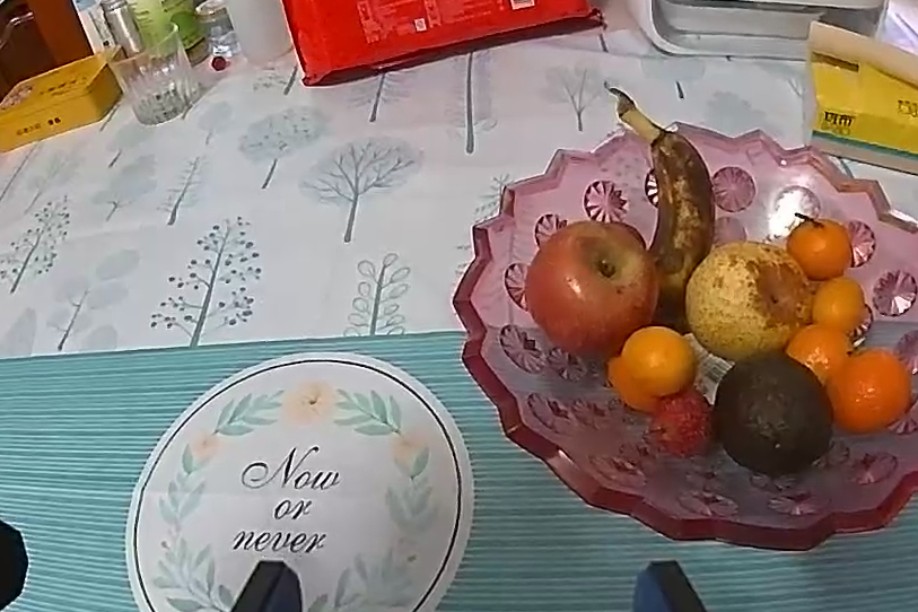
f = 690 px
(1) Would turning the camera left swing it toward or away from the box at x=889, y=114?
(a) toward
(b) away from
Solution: (b)
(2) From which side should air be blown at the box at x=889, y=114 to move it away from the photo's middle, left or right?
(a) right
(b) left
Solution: (b)
